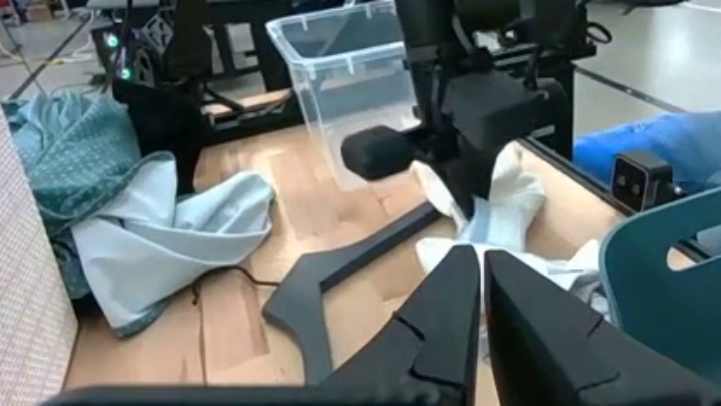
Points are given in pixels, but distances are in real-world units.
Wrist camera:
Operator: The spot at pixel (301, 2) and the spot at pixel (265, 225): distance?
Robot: About 58.9 cm.
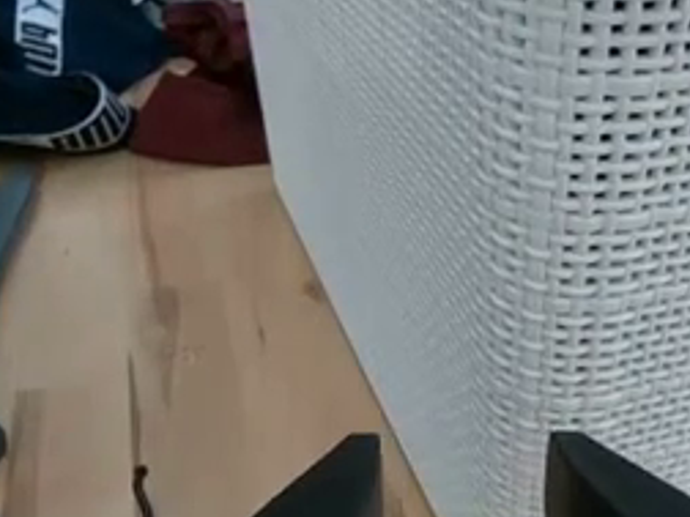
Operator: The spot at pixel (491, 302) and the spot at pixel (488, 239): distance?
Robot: About 1.5 cm.
